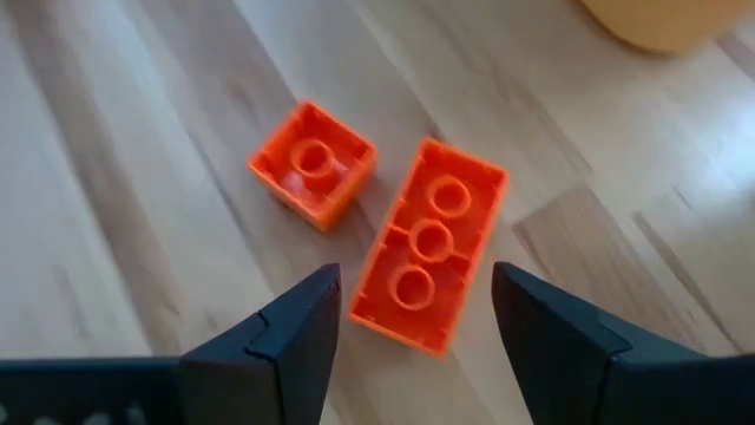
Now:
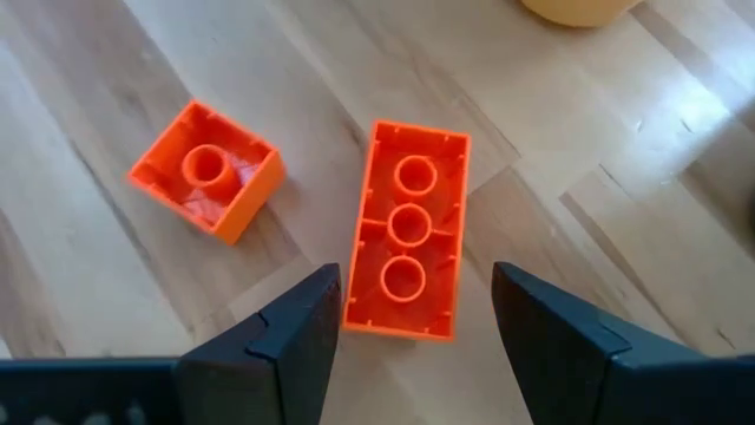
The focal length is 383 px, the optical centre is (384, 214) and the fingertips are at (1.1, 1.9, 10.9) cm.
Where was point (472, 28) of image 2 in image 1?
[551, 47]
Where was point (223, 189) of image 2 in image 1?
[324, 181]
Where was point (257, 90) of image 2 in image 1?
[351, 93]
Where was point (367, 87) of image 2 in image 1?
[450, 98]
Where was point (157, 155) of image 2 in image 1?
[271, 146]
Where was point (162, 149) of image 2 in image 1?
[275, 141]
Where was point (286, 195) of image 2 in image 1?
[376, 191]
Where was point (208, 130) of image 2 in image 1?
[315, 127]
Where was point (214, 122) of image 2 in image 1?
[322, 120]
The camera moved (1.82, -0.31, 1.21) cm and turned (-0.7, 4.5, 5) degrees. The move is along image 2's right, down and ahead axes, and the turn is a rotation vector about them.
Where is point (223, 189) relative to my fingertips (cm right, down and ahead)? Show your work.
Same point in image 1: (324, 181)
Lens distortion: small
With the camera's turn undone = (324, 181) rotated by (0.7, -4.5, -5) degrees = (290, 182)
Shift in x = 290 - 223 = 67 px
Pixels from centre = 290 - 384 = -94 px
Depth = (focal length × move right - pixels from centre × move ahead) / shift = (383 × 1.82 - (-94) × 1.21) / 67 = (697.06 - (-113.74)) / 67 = 810.8 / 67 = 12.1 cm
Right of the camera = (x - centre x) × depth / focal length = (223 - 384) × 12.1 / 383 = -5.1 cm
Down from the camera = (y - centre y) × depth / focal length = (189 - 214) × 12.1 / 383 = -0.8 cm
From the fingertips = (right, down, depth) - fingertips = (-5.1, -0.8, 12.1) - (1.1, 1.9, 10.9) = (-6.2, -2.7, 1.2) cm
Between the fingers? no
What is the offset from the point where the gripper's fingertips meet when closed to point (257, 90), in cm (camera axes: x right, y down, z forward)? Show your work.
Same point in image 1: (351, 93)
Lens distortion: small
With the camera's turn undone = (351, 93) rotated by (0.7, -4.5, -5) degrees = (309, 91)
Shift in x = 309 - 257 = 52 px
Pixels from centre = 309 - 384 = -75 px
Depth = (focal length × move right - pixels from centre × move ahead) / shift = (383 × 1.82 - (-75) × 1.21) / 52 = (697.06 - (-90.75)) / 52 = 787.81 / 52 = 15.2 cm
Right of the camera = (x - centre x) × depth / focal length = (257 - 384) × 15.2 / 383 = -5.0 cm
Down from the camera = (y - centre y) × depth / focal length = (90 - 214) × 15.2 / 383 = -4.9 cm
From the fingertips = (right, down, depth) - fingertips = (-5.0, -4.9, 15.2) - (1.1, 1.9, 10.9) = (-6.1, -6.8, 4.3) cm
Between the fingers? no
